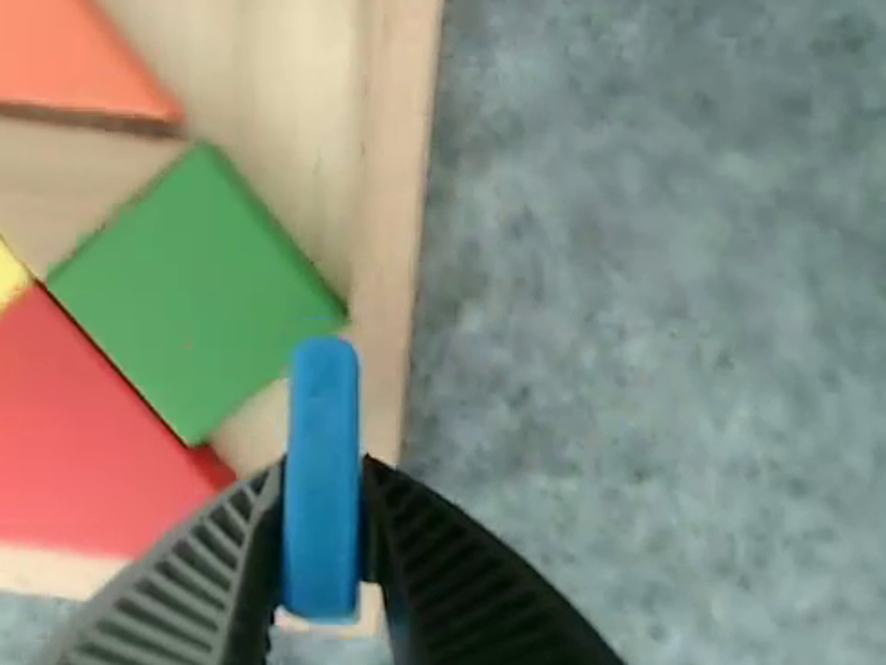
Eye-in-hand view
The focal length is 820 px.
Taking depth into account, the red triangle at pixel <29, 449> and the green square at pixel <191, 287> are 42 millimeters apart.
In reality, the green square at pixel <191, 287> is 36 millimeters wide.
